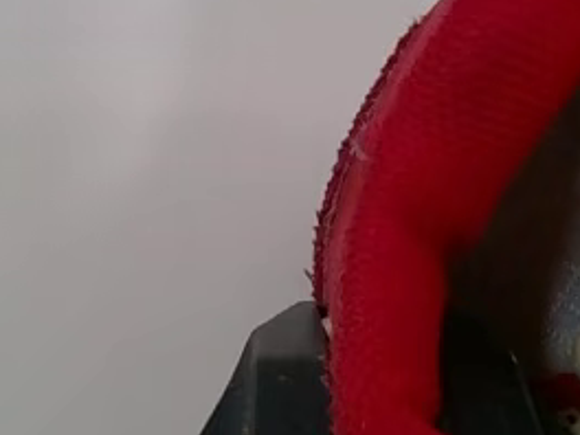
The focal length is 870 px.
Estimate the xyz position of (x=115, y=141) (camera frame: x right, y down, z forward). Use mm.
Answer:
(-24, -10, 117)

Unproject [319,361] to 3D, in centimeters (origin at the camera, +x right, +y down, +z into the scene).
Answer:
(0.2, 1.2, 7.0)

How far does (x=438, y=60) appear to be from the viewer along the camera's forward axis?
70 mm

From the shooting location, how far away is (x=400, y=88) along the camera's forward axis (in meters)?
0.071

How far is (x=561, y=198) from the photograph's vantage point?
0.086m

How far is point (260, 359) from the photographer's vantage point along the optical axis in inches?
2.78

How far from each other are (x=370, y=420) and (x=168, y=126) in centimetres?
6.7

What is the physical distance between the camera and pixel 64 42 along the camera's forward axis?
121 mm

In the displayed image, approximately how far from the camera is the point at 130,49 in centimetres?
12.2

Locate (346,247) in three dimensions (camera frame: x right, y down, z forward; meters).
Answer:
(0.004, 0.002, 0.069)

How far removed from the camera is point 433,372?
0.217ft

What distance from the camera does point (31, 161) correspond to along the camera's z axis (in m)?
0.115

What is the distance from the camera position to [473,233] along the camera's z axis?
0.239 feet
